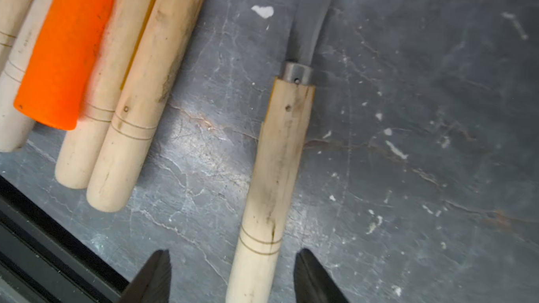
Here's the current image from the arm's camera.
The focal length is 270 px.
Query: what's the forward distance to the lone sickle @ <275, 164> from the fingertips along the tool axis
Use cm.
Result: 4.3 centimeters
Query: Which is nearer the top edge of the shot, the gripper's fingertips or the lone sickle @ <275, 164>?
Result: the lone sickle @ <275, 164>
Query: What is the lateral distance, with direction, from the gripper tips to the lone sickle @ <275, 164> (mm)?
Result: 19 millimeters right
